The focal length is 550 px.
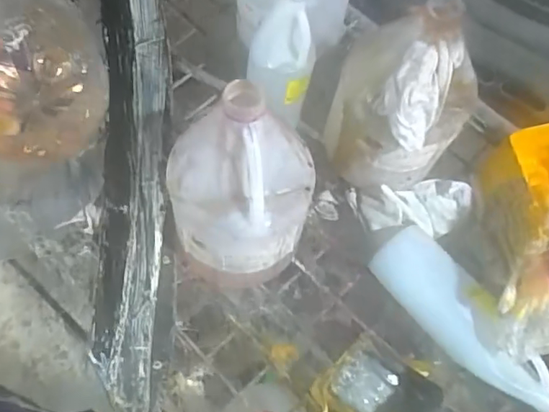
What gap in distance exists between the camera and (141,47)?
2.506 feet

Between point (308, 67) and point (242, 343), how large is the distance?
33.9cm

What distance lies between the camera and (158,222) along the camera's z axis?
661mm

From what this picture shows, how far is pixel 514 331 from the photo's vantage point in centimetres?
56.4

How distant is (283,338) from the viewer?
26.36 inches

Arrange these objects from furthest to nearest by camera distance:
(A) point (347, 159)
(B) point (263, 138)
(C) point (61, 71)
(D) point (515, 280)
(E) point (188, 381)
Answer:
(A) point (347, 159) > (E) point (188, 381) > (D) point (515, 280) > (B) point (263, 138) > (C) point (61, 71)

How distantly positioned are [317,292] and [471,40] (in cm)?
98.9

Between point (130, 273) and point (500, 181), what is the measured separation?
46.8 cm

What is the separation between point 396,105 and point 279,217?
0.162 meters

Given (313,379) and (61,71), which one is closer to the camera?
(61,71)

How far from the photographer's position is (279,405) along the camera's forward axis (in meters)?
0.628

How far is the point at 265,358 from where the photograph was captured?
655 millimetres

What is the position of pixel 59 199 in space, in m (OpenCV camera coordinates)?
(-0.288, -0.010, 0.715)

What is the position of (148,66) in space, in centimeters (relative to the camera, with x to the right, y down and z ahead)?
(-18.1, -19.8, 76.3)

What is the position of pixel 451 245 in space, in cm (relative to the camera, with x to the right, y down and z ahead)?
(24.0, 5.4, 75.7)

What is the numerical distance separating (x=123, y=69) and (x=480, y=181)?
519 mm

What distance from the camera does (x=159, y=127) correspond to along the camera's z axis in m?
0.729

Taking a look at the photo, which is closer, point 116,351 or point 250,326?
point 116,351

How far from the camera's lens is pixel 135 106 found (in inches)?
28.75

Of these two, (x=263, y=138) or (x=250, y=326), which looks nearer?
(x=263, y=138)

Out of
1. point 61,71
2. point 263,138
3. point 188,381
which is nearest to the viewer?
point 61,71

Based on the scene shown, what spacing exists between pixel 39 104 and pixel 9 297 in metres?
1.137

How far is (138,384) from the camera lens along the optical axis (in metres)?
0.581
